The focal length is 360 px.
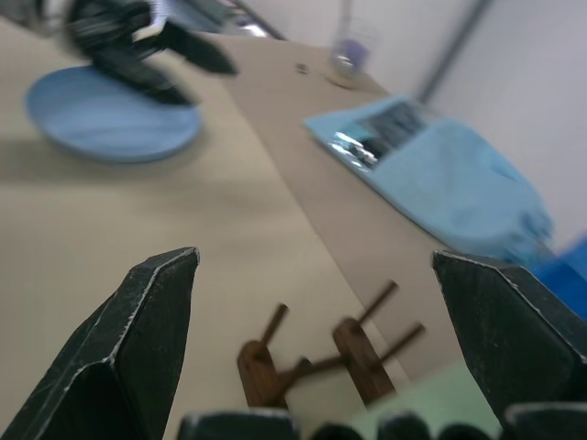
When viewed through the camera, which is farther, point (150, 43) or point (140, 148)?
point (140, 148)

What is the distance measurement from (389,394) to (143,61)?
1.135ft

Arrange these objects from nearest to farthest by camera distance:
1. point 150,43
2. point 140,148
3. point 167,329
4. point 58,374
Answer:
point 58,374 → point 167,329 → point 150,43 → point 140,148

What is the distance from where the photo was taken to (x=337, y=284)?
1.290ft

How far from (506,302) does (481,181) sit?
0.52 m

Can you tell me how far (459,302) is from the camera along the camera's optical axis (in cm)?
8.9

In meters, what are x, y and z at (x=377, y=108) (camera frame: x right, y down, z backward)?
(0.146, -0.189, -0.615)

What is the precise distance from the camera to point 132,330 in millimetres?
63

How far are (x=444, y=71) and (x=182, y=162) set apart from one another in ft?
2.51

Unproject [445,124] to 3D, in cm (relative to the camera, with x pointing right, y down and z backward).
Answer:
(25.1, -15.7, -59.2)

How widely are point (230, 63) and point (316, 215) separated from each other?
217 mm

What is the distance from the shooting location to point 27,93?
0.44 meters

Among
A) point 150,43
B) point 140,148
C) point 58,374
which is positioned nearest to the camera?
point 58,374

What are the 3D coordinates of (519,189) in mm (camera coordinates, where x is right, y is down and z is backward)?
(322, -44, -511)

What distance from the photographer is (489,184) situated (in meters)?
0.53

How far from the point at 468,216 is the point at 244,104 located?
14.91 inches

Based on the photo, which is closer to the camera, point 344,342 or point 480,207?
point 344,342

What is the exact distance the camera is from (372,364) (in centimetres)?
32.2

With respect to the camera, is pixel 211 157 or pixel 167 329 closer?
pixel 167 329

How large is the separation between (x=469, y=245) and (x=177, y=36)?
16.28 inches

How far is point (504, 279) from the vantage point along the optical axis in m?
0.07

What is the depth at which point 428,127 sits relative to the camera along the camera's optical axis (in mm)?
581

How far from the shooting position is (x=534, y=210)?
18.74 inches
